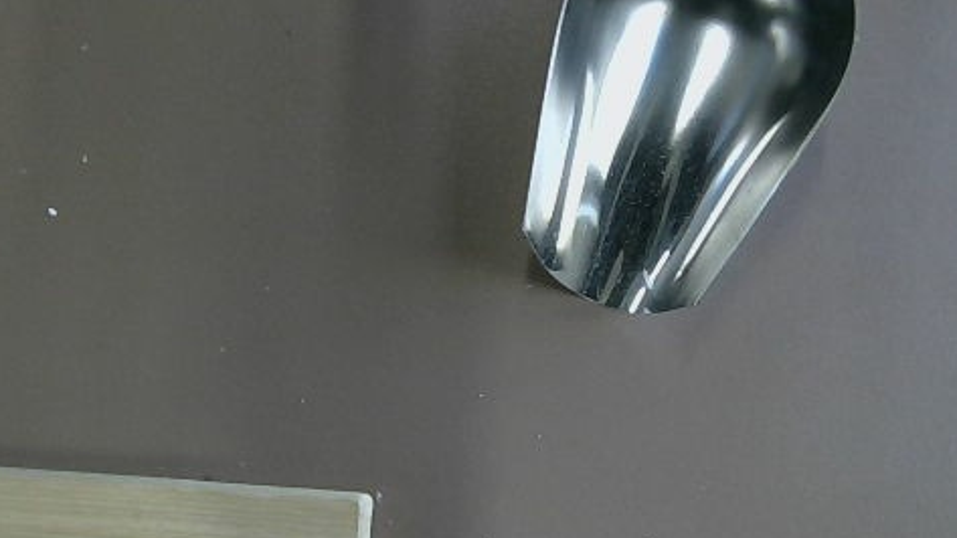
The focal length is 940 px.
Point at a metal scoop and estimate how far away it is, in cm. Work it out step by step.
Pixel: (703, 49)
Edges: (554, 47), (817, 121)
Apparent size = √((817 - 554)² + (121 - 47)²) = 273 px
Actual size ≈ 9.3 cm
Distance = focal length · actual size / apparent size = 940 · 9.3 / 273 = 32.0 cm
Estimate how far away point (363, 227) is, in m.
0.352
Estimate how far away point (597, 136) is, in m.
0.327
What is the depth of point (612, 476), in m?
0.350
